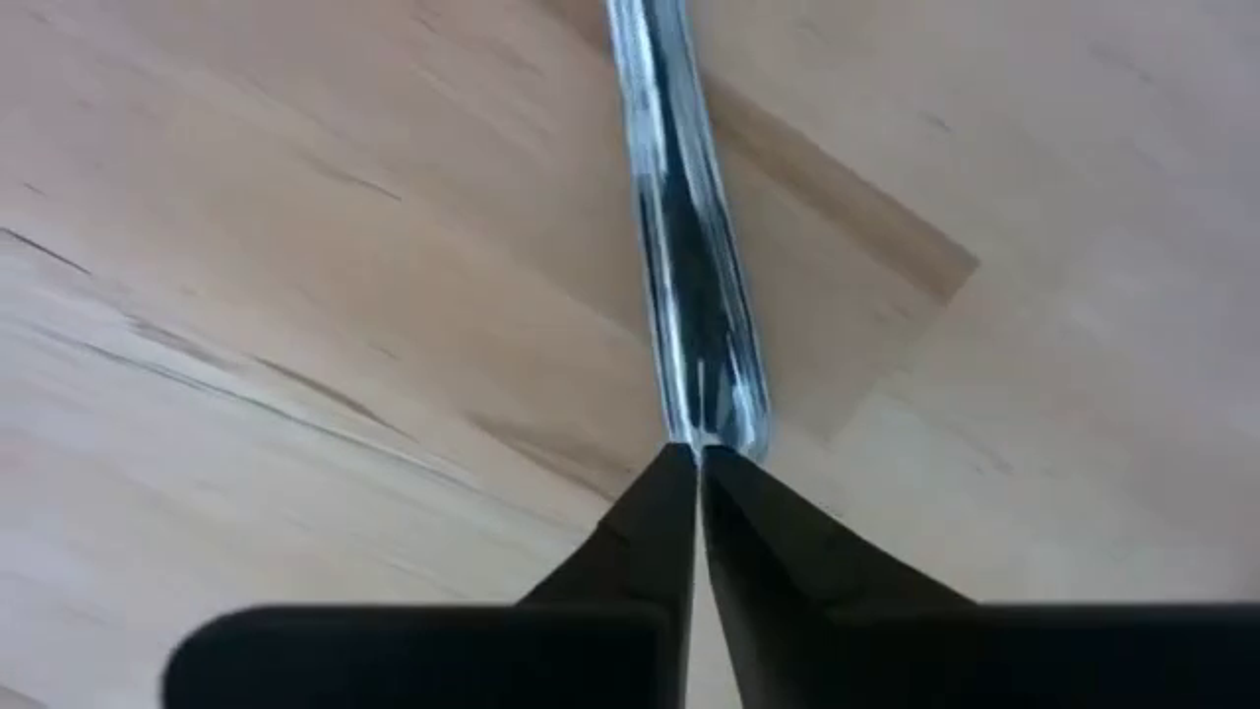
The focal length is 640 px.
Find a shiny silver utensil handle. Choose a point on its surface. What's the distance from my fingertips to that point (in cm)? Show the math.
Where the fingertips would meet: at (696, 470), depth ≈ 10.9 cm
Shiny silver utensil handle: at (686, 257), depth ≈ 11.3 cm
Forward = object depth − fingertip depth = 11.3 − 10.9 = 0.4 cm
Right of the fingertips ≈ -0.1 cm
Down from the fingertips ≈ -3.7 cm
Distance = √(forward² + right² + down²) = √(0.4² + (-0.1)² + (-3.7)²) = 3.7 cm
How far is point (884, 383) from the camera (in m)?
0.123
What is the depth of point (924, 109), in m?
0.103
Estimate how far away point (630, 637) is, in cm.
3.4
